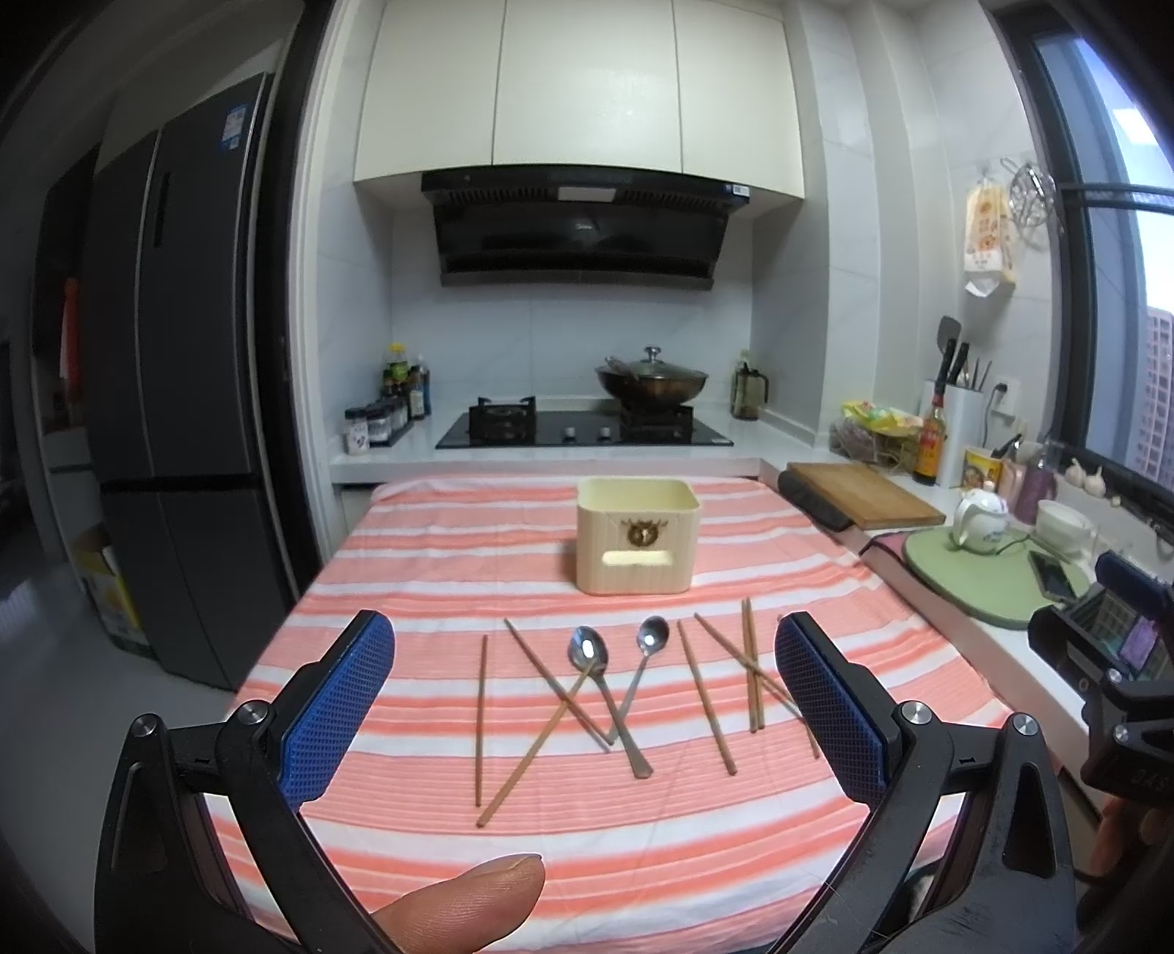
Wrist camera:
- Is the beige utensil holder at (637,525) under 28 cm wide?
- Yes
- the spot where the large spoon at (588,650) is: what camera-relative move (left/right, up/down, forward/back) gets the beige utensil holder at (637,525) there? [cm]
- 6.3 cm to the left, then 13.0 cm down, then 9.7 cm back
